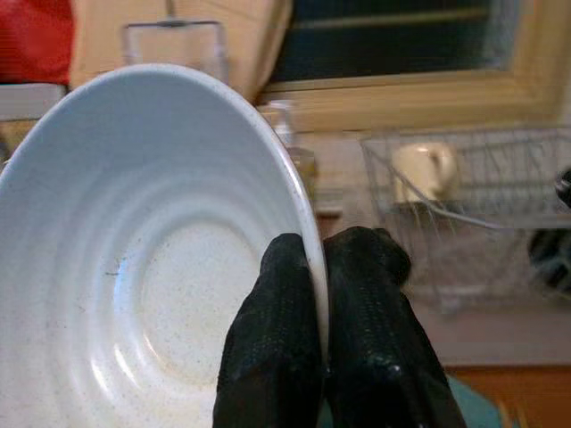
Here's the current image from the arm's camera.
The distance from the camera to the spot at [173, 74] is 10.4 centimetres.
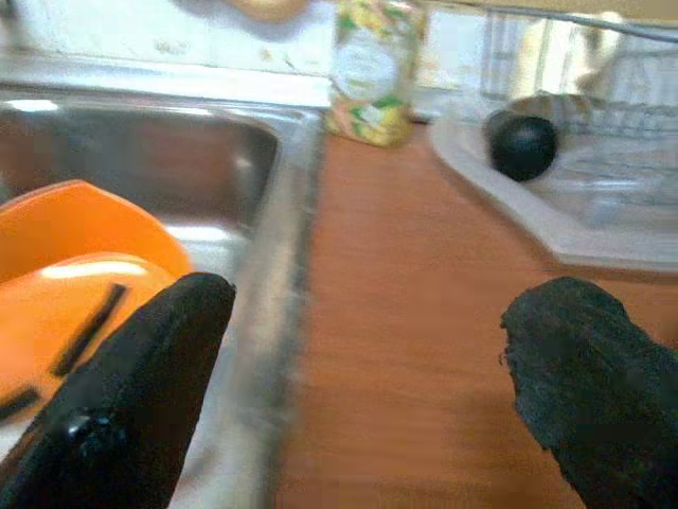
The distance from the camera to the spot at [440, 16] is 45.6 centimetres.
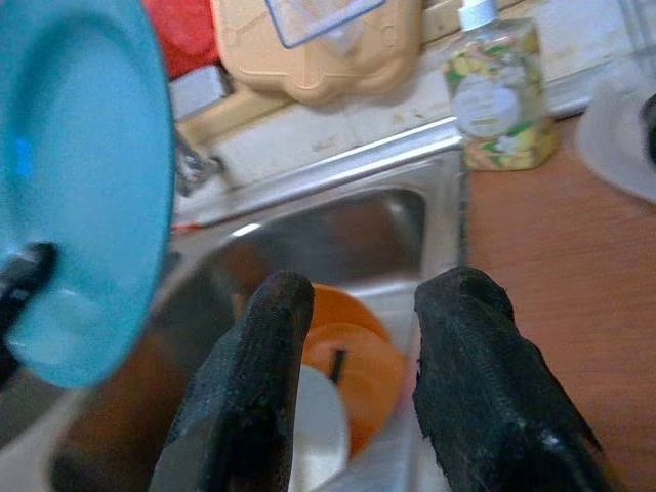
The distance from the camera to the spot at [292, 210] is 54.9 centimetres.
